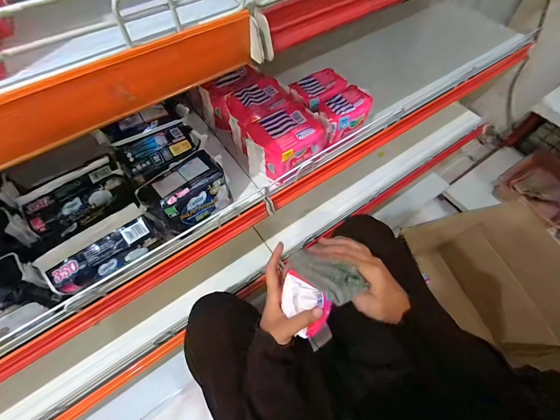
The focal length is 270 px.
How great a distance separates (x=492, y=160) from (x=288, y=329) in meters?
1.582

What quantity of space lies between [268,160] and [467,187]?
105.4cm

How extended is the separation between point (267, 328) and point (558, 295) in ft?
2.966

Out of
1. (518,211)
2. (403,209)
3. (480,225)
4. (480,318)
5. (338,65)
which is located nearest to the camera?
(338,65)

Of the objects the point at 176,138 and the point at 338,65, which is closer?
the point at 176,138

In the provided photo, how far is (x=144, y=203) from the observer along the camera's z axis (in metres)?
0.382

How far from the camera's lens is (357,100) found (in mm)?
479

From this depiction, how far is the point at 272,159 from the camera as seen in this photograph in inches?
17.37

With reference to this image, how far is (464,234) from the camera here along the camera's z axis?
0.944 meters

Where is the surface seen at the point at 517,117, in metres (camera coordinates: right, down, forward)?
(1.108, -0.431, 1.261)

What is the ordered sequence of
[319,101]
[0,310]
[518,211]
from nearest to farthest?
[0,310] → [319,101] → [518,211]

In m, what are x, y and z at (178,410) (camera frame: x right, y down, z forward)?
(-0.385, 0.758, 1.022)

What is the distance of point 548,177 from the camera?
3.610ft

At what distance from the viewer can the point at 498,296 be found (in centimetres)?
91.7

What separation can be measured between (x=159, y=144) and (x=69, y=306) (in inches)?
10.26

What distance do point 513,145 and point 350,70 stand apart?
1.121 meters

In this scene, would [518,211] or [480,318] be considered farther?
[480,318]

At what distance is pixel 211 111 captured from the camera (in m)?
0.531

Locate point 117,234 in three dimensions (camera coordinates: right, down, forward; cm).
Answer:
(-22.0, 3.3, 36.8)

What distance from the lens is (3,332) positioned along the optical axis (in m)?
0.329

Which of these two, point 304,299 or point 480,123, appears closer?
point 304,299

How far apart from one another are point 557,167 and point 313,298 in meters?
1.514

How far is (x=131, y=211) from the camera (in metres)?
0.376
